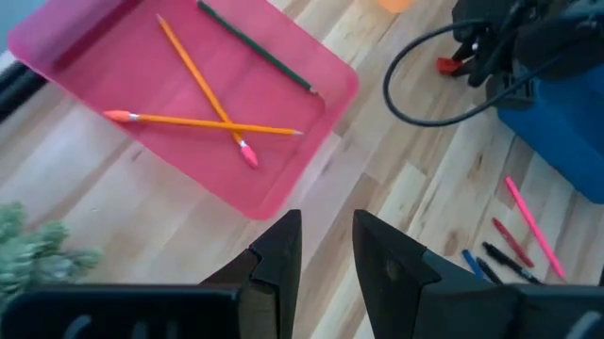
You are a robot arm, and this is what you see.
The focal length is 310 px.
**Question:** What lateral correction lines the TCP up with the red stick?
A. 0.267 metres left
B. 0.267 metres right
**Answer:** B. 0.267 metres right

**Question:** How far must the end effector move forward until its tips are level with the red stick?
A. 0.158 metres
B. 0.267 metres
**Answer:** B. 0.267 metres

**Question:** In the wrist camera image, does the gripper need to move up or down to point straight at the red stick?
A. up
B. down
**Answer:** B. down

